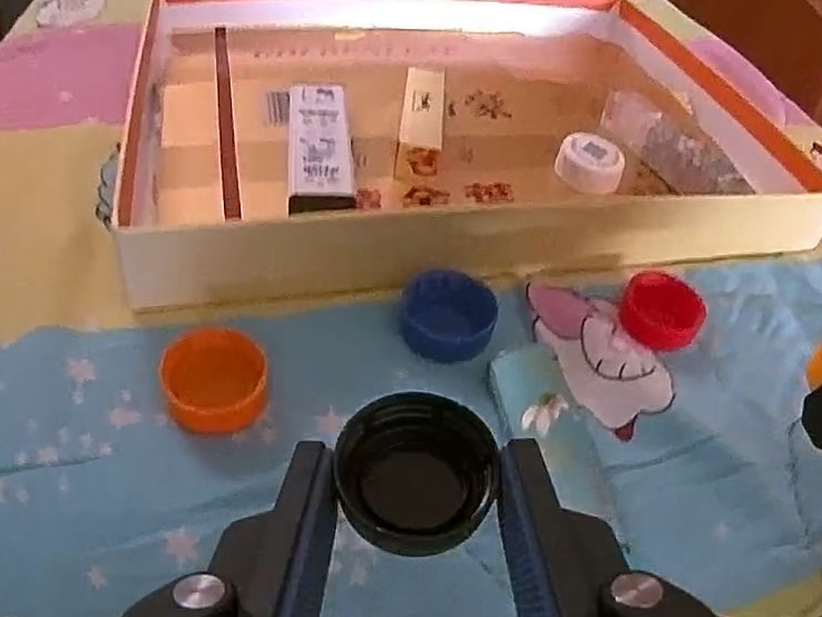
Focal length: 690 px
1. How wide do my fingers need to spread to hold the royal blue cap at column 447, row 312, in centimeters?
The royal blue cap at column 447, row 312: about 3.1 centimeters.
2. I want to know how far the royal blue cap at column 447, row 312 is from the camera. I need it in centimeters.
Depth: 21.8 centimeters.
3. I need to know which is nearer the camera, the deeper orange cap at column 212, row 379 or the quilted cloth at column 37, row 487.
Going with the quilted cloth.
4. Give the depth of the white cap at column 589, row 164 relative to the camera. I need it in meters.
Around 0.283 meters.
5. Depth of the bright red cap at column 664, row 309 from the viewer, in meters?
I'd say 0.236 meters.
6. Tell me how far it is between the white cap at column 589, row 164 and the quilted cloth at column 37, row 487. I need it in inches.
Approximately 9.4 inches.
